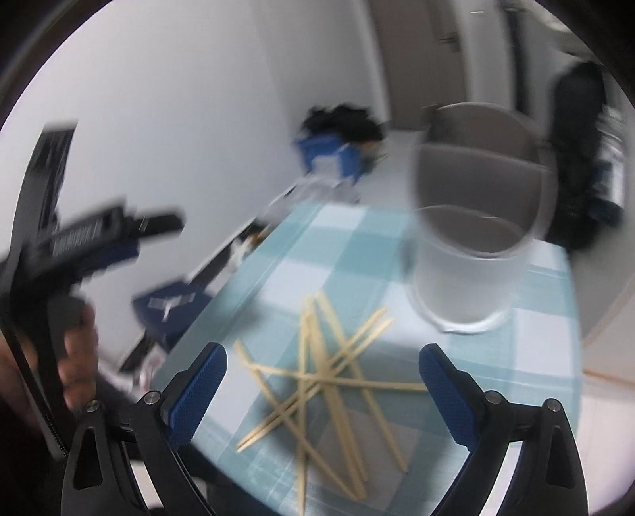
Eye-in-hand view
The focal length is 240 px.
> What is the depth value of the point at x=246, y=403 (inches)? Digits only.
7.8
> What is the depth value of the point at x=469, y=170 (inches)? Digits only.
6.0
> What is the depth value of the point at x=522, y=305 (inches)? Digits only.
7.7
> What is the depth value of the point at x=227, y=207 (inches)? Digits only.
39.5
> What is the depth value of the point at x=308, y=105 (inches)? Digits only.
48.5
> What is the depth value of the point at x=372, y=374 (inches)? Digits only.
7.7
